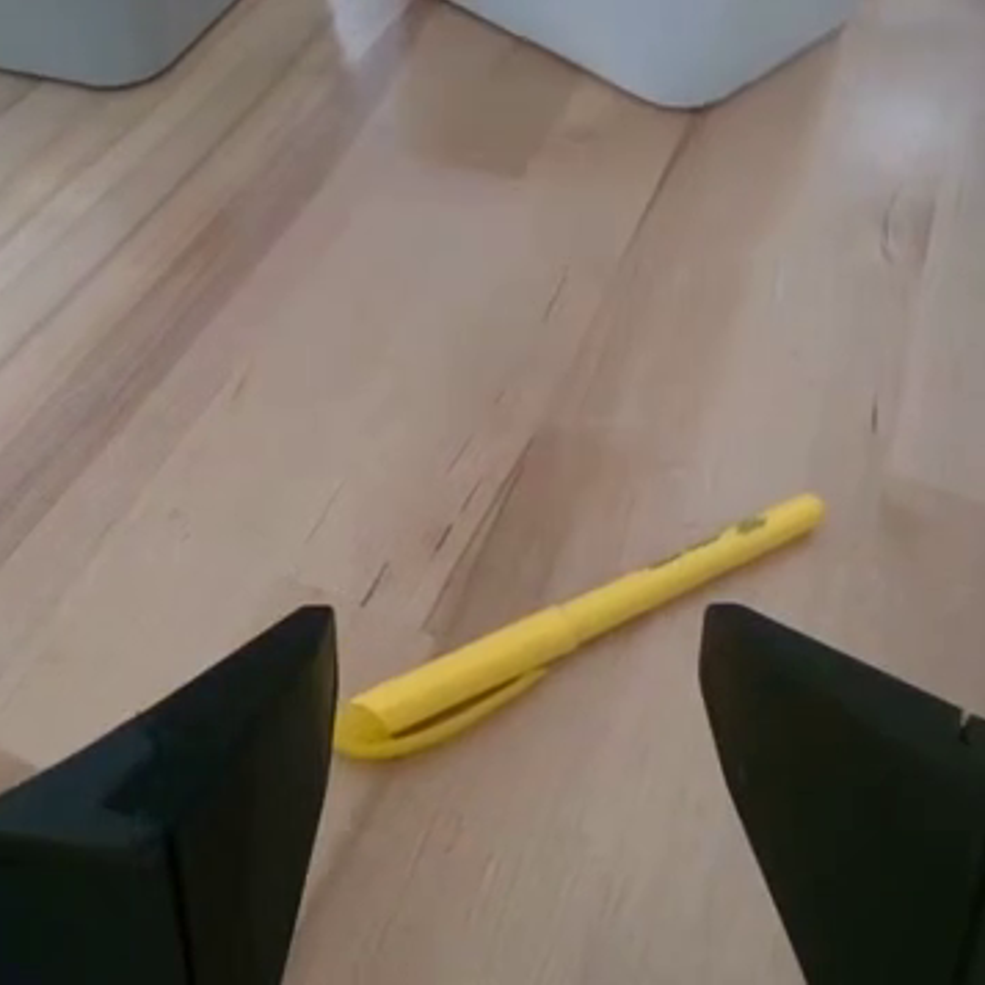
### Approach-axis distance from fingertips to the yellow marker at <578, 633>, please.
Approximately 9.3 centimeters

### State the lateral offset of the yellow marker at <578, 633> with respect to the gripper tips.
2.1 centimeters right

